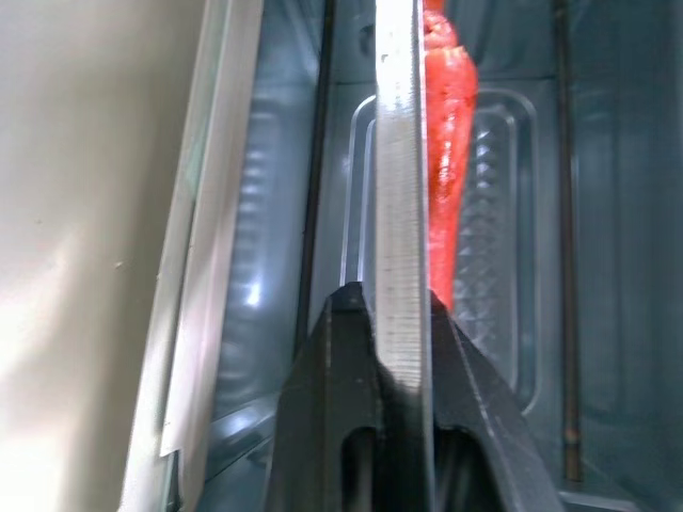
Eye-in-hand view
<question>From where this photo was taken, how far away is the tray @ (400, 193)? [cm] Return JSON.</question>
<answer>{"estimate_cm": 6.5}</answer>
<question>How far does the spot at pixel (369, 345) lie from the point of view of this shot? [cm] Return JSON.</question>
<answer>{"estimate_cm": 6.8}</answer>
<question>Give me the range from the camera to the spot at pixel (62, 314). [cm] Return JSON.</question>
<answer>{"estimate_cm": 12.4}</answer>
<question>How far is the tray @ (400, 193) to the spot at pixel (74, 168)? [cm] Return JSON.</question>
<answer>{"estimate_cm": 11.5}</answer>
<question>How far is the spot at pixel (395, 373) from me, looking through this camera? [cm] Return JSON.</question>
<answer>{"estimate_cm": 6.2}</answer>
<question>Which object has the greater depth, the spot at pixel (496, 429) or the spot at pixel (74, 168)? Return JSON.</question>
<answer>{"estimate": "spot at pixel (74, 168)"}</answer>
